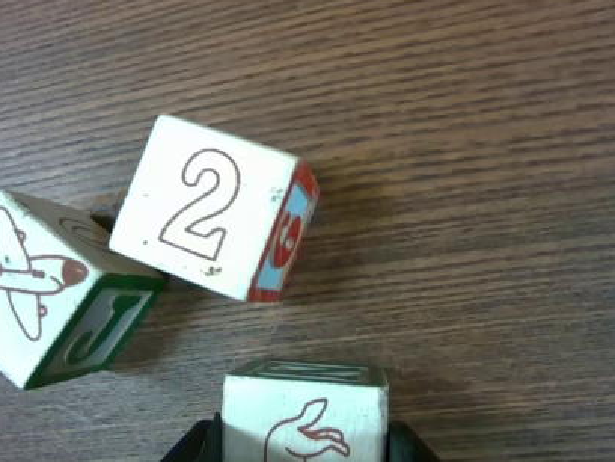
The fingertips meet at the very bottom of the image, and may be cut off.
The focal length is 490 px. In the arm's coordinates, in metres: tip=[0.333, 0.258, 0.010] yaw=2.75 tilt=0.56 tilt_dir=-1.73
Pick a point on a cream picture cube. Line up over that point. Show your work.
Cream picture cube: pixel (305, 409)
Spot straight below the gripper: (301, 444)
Offset right in the picture ≈ 0.002 m
Offset up in the picture ≈ 0.008 m
Picture right, in the arm's axes = (cos(yaw), sin(yaw)) = (cos(2.75), sin(2.75)) = (-0.924, 0.382)
Picture up, in the arm's axes = (-sin(yaw), cos(yaw)) = (-0.382, -0.924)
Move = offset right · picture right + offset up · picture up = 0.002 · (-0.924, 0.382) + 0.008 · (-0.382, -0.924) = (-0.005, -0.007) m
New position = tip + move = (0.333, 0.258) + (-0.005, -0.007) = (0.328, 0.251) m
Length of the move = √((-0.005)² + (-0.007)²) = 0.009 m
Lined up already (within 0.02 m)? 0.009 < 0.02, so yes
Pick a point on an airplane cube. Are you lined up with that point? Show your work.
Airplane cube: pixel (44, 298)
Spot straight below the gripper: (301, 444)
Offset right in the picture ≈ -0.050 m
Offset up in the picture ≈ 0.028 m
Picture right, in the arm's axes = (cos(yaw), sin(yaw)) = (cos(2.75), sin(2.75)) = (-0.924, 0.382)
Picture up, in the arm's axes = (-sin(yaw), cos(yaw)) = (-0.382, -0.924)
Move = offset right · picture right + offset up · picture up = -0.050 · (-0.924, 0.382) + 0.028 · (-0.382, -0.924) = (0.036, -0.045) m
New position = tip + move = (0.333, 0.258) + (0.036, -0.045) = (0.369, 0.213) m
Length of the move = √(0.036² + (-0.045)²) = 0.058 m
Lined up (within 0.02 m)? 0.058 ≥ 0.02, so no
